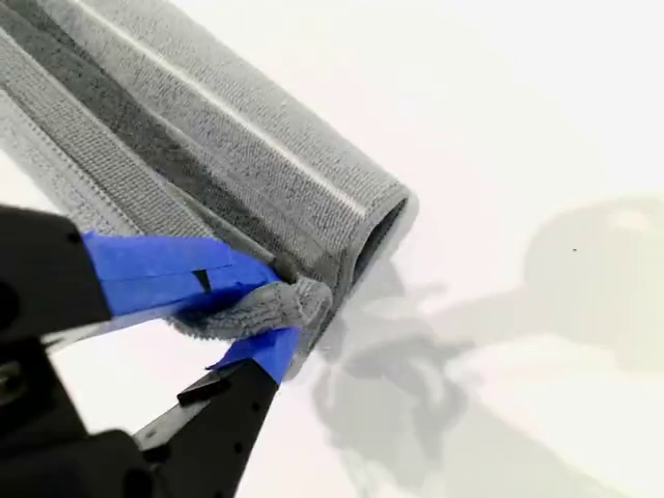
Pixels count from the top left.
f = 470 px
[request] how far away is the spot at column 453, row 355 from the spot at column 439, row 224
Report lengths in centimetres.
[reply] Approx. 5.3cm.
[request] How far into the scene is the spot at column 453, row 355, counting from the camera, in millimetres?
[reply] Approx. 186mm.
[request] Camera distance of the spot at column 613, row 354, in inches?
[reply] Approx. 6.4in.
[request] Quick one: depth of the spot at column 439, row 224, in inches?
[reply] Approx. 6.8in.
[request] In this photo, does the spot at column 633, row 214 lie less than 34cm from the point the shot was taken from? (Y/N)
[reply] Y.
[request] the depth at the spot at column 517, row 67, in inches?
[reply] Approx. 5.8in.
